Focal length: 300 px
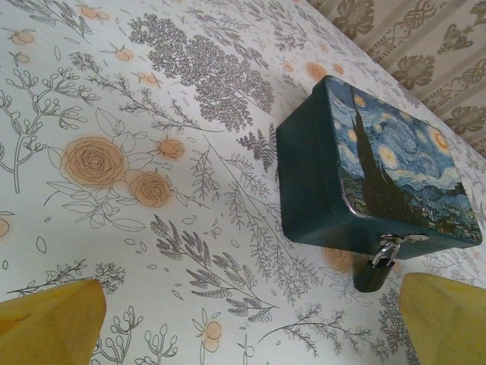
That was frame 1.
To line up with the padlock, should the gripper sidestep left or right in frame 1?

Right.

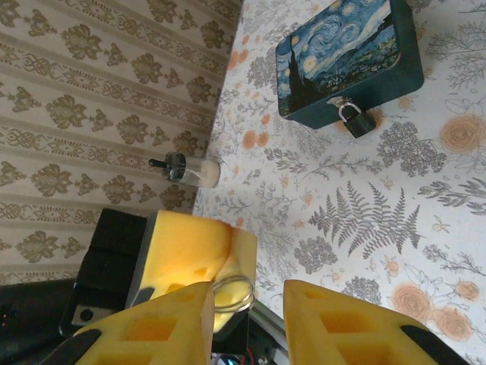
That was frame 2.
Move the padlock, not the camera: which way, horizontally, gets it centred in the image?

Left.

